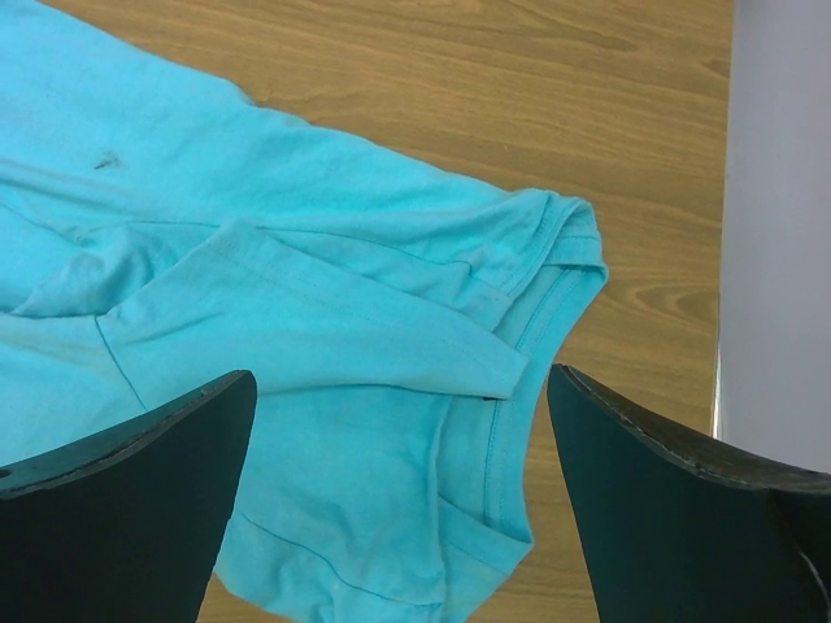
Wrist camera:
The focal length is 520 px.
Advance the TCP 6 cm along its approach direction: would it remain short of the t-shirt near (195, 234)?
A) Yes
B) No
A) Yes
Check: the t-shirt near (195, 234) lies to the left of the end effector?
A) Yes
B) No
A) Yes
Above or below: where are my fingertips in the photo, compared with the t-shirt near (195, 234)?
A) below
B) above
A) below
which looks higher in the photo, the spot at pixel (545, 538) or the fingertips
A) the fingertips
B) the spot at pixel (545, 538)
A) the fingertips
